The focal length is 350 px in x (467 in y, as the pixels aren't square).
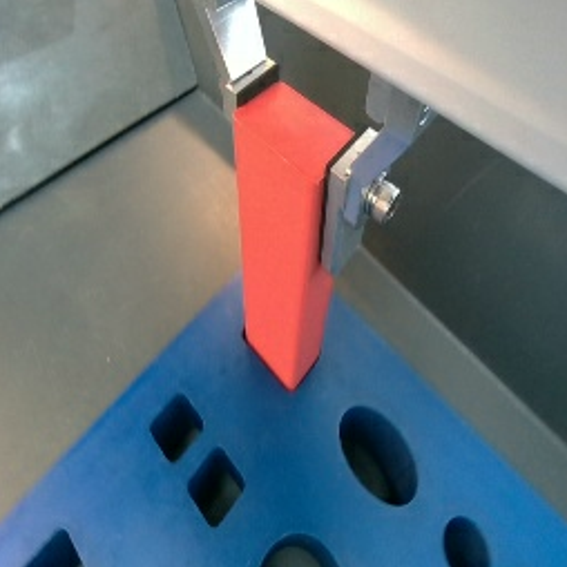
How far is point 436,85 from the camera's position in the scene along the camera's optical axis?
0.072m

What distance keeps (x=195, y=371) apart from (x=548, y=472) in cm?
23.7

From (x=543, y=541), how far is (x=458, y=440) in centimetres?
4.7

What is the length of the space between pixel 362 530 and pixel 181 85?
375 millimetres

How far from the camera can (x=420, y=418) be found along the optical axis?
0.195 metres

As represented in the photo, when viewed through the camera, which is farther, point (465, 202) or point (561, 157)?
point (465, 202)

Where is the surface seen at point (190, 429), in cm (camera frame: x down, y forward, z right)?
(7.1, 22.3, -6.0)

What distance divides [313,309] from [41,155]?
312 millimetres

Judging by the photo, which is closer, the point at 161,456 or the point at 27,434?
the point at 161,456

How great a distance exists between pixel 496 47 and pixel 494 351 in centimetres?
23.7

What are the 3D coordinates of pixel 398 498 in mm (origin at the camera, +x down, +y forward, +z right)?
(98, 211, 70)

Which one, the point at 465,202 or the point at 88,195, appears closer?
the point at 465,202

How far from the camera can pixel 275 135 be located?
0.115 metres

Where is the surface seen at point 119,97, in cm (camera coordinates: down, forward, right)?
(-14.6, 35.8, -17.2)

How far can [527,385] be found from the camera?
9.72 inches

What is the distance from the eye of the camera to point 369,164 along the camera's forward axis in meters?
0.106

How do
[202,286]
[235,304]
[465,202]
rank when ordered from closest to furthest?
[235,304] → [465,202] → [202,286]

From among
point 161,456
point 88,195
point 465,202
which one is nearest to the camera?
point 161,456

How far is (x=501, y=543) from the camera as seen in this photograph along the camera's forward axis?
170 millimetres

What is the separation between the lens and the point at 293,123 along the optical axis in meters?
0.118

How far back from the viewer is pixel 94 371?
0.820ft

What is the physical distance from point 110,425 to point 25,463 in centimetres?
8.7

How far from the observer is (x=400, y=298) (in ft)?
0.947
